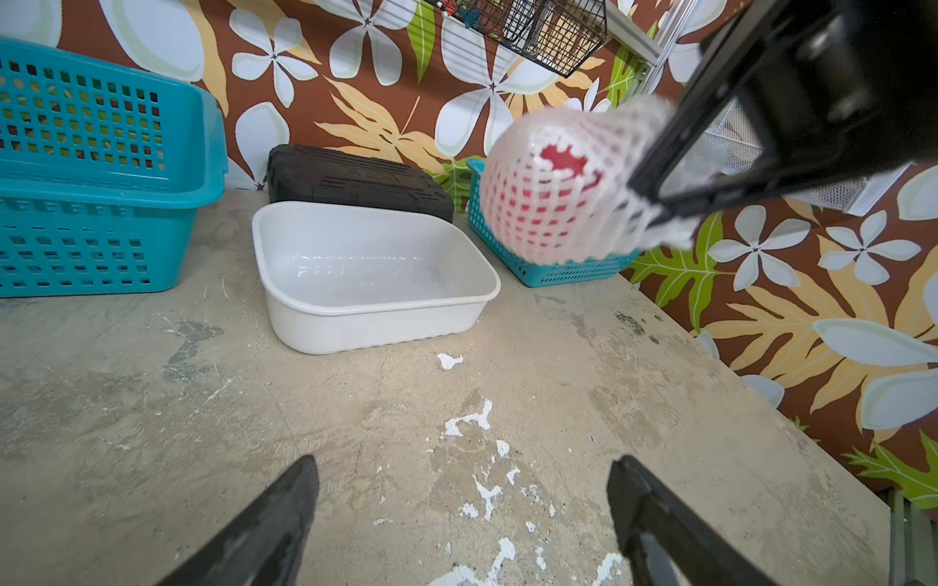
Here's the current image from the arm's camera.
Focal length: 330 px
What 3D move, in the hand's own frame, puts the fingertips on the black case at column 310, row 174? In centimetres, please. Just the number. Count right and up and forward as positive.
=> -19.1, 2.4, 35.8
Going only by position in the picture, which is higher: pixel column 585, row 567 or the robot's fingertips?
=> the robot's fingertips
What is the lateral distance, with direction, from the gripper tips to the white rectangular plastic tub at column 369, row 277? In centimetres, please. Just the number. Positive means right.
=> -11.8
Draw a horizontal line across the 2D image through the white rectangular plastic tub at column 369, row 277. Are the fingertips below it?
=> yes
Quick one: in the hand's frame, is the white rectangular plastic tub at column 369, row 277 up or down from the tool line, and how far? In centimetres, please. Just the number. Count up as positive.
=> -8.1
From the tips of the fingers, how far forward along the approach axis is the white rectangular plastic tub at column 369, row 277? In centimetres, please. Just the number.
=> 30.2
